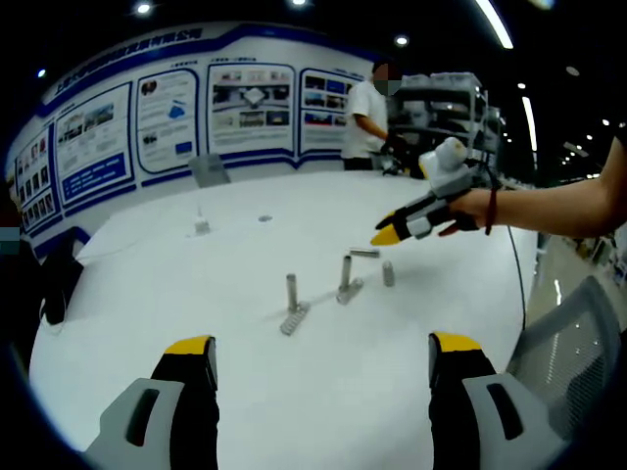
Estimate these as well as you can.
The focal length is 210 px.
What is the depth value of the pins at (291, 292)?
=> 9.9 inches, roughly.
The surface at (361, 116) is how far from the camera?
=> Approximately 48.5 inches.
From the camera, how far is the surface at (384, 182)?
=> I'd say 41.1 inches.
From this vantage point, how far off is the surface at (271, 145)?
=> Approximately 81.9 inches.
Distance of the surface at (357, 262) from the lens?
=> Somewhere near 14.8 inches.
